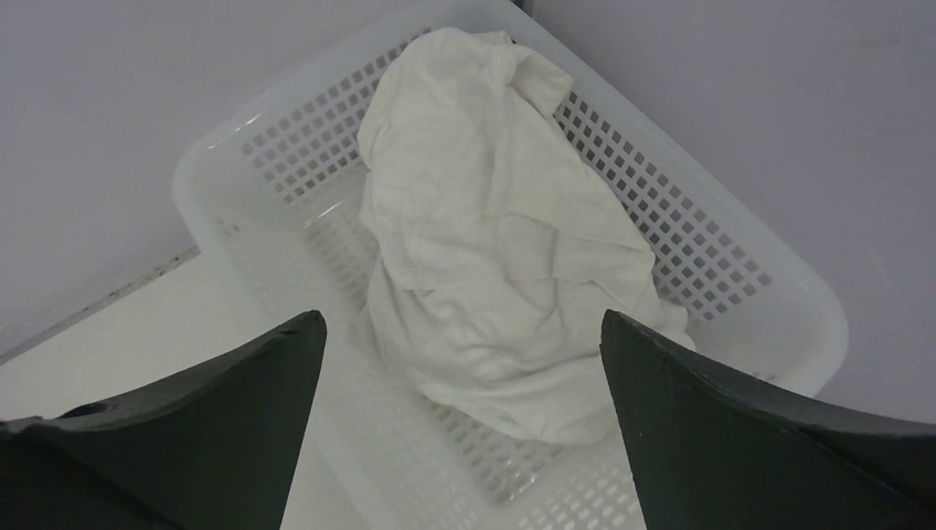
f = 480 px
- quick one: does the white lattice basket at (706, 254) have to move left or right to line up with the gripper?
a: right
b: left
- b
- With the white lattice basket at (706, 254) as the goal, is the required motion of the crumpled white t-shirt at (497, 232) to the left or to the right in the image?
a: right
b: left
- a
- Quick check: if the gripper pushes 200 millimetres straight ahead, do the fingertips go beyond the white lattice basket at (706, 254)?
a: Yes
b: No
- a
